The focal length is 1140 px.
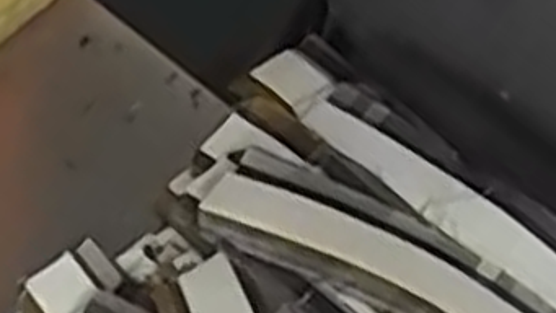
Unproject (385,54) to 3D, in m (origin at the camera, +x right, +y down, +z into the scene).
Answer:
(0.033, -0.031, 0.344)

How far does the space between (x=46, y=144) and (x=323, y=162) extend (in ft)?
0.28

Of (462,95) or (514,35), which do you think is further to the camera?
(462,95)

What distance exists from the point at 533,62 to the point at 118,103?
5.09 inches

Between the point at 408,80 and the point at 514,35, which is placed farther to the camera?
the point at 408,80

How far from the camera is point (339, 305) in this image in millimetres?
283

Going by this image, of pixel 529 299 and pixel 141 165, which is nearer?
pixel 529 299

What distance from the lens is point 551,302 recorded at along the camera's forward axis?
0.960 feet

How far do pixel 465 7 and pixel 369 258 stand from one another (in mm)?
69

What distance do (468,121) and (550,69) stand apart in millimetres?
66

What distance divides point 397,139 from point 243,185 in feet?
0.15

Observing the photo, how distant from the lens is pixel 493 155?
1.132 ft

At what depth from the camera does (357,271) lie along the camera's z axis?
28.5 centimetres

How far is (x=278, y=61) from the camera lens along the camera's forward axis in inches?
14.01

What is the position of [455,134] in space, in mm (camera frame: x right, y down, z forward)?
(55, -7, 349)

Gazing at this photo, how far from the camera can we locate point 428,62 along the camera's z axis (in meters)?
0.34

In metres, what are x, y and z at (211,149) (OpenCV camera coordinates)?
(-0.019, -0.002, 0.333)

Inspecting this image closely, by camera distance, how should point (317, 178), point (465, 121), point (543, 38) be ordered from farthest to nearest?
point (465, 121) > point (317, 178) > point (543, 38)

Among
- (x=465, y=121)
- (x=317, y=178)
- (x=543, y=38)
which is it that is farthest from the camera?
(x=465, y=121)

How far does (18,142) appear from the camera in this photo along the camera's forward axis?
34.2 centimetres

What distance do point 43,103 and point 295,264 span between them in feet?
0.34

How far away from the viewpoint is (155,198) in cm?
33.1

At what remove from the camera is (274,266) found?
0.29m
